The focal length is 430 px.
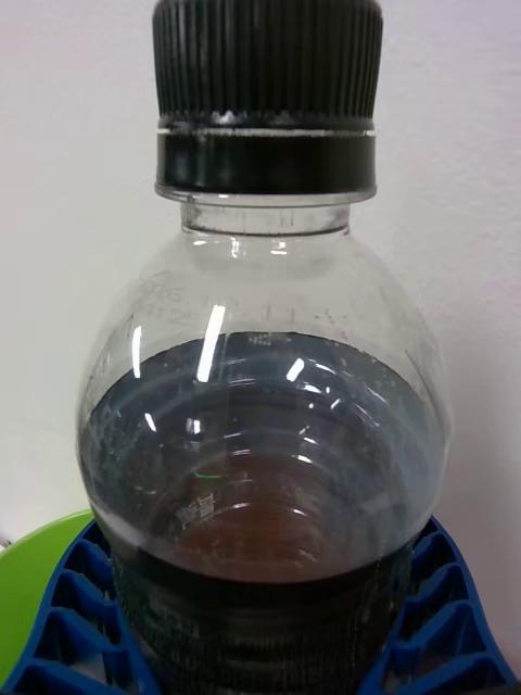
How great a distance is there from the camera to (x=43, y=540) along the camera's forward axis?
13.03 inches

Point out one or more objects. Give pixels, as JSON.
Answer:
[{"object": "bottle", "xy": [267, 436]}]
